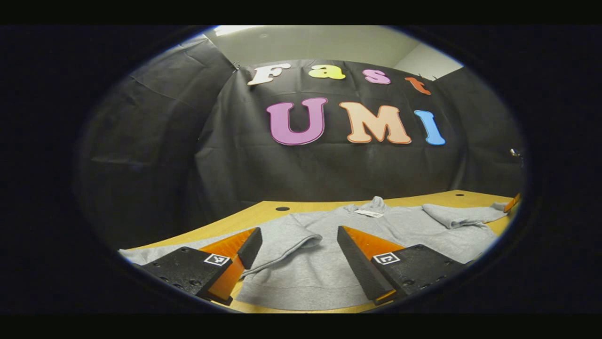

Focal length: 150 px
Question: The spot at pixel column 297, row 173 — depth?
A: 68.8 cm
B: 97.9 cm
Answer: A: 68.8 cm

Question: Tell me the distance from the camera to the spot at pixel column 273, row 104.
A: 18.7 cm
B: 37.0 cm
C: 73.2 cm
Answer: C: 73.2 cm

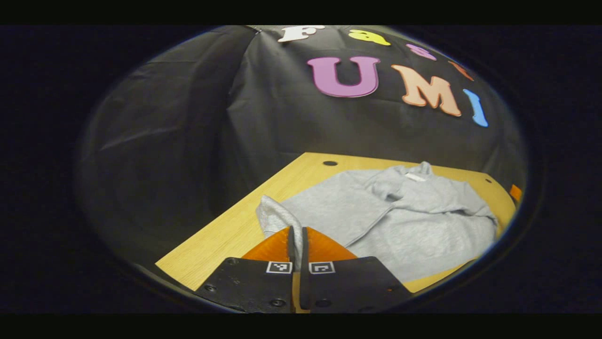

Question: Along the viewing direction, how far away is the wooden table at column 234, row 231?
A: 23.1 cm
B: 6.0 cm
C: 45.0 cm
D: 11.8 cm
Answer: A: 23.1 cm

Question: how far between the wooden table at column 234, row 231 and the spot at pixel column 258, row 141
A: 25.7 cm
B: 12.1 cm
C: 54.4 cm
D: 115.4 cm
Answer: C: 54.4 cm

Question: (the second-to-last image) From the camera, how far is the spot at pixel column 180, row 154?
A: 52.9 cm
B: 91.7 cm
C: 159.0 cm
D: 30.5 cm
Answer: A: 52.9 cm

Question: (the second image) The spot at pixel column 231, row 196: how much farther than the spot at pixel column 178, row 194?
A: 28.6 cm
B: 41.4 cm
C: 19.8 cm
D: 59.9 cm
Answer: A: 28.6 cm

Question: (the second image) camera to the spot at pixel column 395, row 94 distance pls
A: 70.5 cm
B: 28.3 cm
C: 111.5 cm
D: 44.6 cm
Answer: D: 44.6 cm

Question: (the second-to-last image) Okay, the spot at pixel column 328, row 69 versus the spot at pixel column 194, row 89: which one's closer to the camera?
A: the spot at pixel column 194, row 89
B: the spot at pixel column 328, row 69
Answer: A: the spot at pixel column 194, row 89

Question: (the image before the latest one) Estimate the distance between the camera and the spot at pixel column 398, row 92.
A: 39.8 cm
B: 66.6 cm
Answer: B: 66.6 cm

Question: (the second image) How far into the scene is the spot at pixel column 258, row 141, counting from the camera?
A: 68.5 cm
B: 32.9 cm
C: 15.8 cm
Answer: A: 68.5 cm

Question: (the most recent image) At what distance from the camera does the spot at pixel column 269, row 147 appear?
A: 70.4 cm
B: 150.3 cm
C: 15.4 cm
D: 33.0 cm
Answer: A: 70.4 cm

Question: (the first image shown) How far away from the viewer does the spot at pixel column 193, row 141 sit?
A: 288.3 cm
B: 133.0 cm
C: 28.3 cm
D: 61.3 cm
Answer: D: 61.3 cm

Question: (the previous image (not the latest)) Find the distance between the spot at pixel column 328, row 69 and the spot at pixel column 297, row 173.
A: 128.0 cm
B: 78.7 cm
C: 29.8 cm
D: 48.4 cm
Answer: B: 78.7 cm

